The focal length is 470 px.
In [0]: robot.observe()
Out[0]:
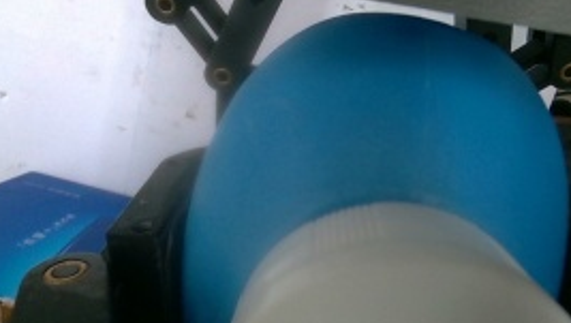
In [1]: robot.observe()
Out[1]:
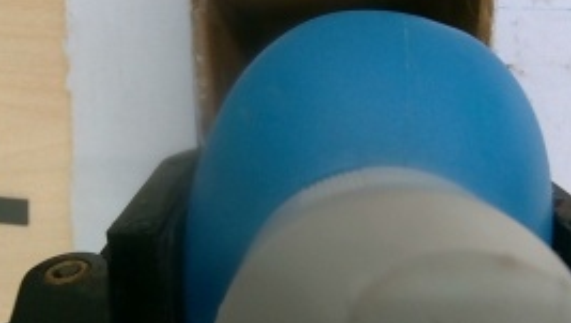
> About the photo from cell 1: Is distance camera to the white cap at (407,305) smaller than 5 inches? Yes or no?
Yes.
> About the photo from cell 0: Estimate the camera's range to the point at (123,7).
Depth: 13.8 inches.
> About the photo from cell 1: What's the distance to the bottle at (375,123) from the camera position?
Somewhere near 3.1 inches.
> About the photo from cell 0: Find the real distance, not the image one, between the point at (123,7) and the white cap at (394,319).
approx 14.0 inches
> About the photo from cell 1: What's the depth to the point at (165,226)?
Estimated at 3.6 inches.
